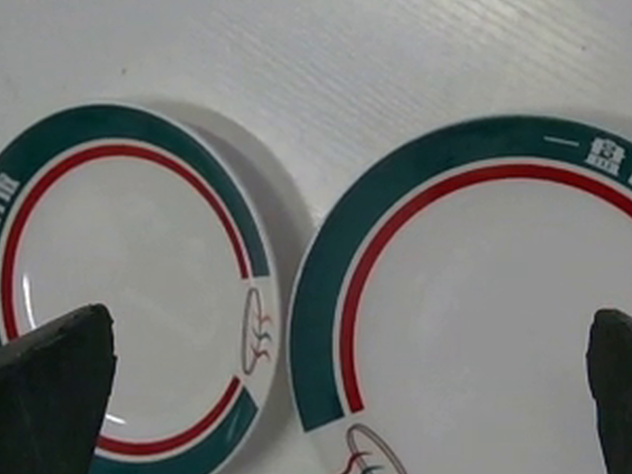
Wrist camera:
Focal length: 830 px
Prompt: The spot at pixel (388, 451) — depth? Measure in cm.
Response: 36.6 centimetres

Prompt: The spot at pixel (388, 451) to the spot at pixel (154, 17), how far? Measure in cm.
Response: 23.7 centimetres

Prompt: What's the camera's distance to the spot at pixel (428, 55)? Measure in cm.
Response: 35.2 centimetres

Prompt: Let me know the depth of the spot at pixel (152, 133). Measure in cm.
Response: 39.9 centimetres

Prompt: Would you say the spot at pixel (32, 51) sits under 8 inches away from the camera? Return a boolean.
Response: false

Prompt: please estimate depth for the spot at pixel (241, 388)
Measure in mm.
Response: 395 millimetres

